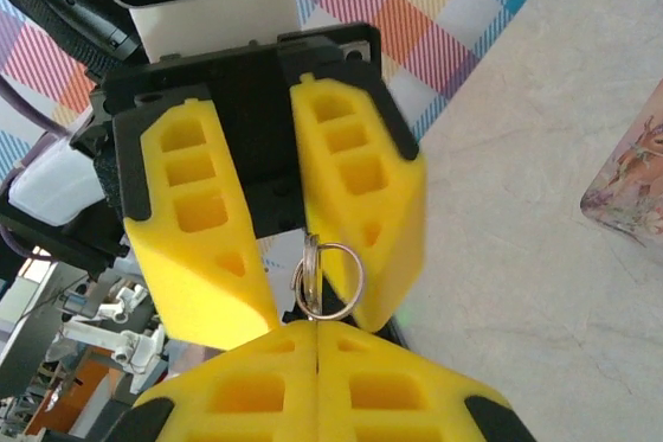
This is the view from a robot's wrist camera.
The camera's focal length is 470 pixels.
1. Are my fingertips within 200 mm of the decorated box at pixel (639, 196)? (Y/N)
N.
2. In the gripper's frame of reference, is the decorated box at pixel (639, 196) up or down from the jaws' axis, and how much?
Down 78 mm.
